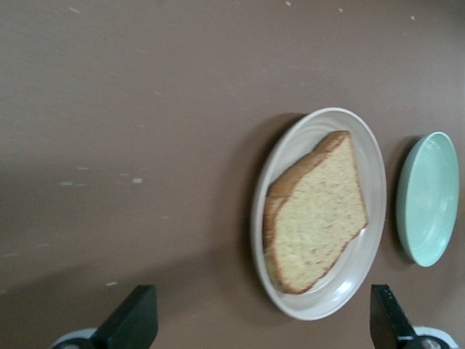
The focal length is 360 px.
(1) Looking down the gripper's axis, how far ahead of the tips is the slice? (Unit: inches) Return JSON.
Solution: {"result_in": 6.8}
(2) Which way should I jog the tool to line it up with the slice, left or right? Return JSON.
Solution: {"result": "right"}
